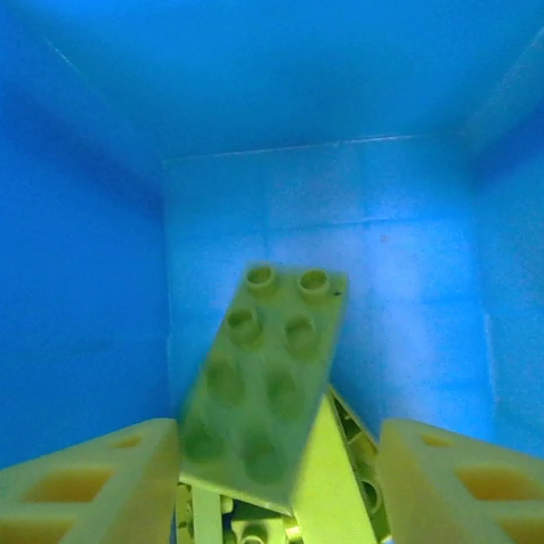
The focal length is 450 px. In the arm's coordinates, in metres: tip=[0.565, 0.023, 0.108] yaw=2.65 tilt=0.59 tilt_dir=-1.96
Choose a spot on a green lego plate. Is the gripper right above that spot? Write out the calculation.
Green lego plate: pixel (266, 386)
Going straight down, the gripper lands at: (281, 431)
Error right in the image ≈ -0.004 m
Error up in the image ≈ 0.009 m
Image right, in the arm's axes = (cos(yaw), sin(yaw)) = (cos(2.65), sin(2.65)) = (-0.882, 0.472)
Image up, in the arm's axes = (-sin(yaw), cos(yaw)) = (-0.472, -0.882)
Move = error right · image right + error up · image up = -0.004 · (-0.882, 0.472) + 0.009 · (-0.472, -0.882) = (-0.001, -0.010) m
Goal = tip + move = (0.565, 0.023) + (-0.001, -0.010) = (0.564, 0.013) m
Length of the move = √((-0.001)² + (-0.010)²) = 0.010 m
Lined up (within 0.02 m)? 0.010 < 0.02, so yes
